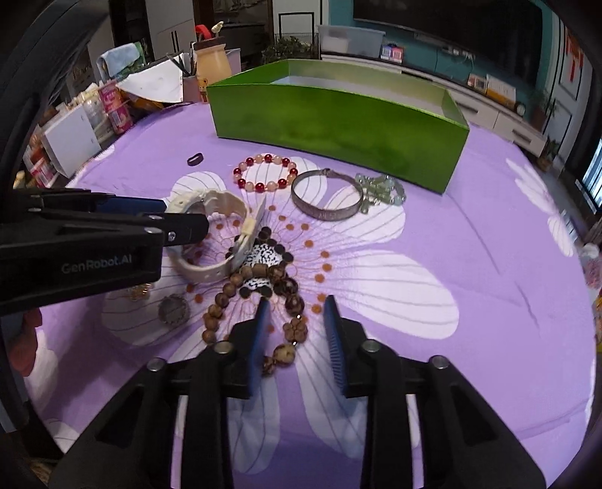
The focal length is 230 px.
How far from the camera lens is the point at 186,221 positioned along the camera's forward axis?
0.121 meters

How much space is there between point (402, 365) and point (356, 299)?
70mm

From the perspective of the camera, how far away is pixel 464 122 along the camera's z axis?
14.6cm

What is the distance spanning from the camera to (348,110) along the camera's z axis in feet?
0.574

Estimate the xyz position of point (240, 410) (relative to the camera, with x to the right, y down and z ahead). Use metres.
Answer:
(-0.030, 0.086, 0.095)

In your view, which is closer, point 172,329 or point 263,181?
point 172,329

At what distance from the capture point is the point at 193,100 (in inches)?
15.47

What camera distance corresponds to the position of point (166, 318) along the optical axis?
0.415 feet

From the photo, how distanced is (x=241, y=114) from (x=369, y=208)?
6.87 inches

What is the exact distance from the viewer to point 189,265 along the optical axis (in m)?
0.127

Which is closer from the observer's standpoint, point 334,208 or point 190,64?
point 334,208

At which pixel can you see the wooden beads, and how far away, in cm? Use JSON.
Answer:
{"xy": [294, 327], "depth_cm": 12.1}

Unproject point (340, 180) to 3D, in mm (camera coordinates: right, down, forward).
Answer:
(39, -59, 204)

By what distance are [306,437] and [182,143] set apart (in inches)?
13.32

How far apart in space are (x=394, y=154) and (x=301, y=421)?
8.47 inches

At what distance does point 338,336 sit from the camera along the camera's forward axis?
0.087 meters

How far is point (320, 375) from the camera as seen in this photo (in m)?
0.107

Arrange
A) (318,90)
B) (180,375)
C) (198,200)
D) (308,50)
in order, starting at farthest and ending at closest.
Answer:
1. (308,50)
2. (318,90)
3. (198,200)
4. (180,375)
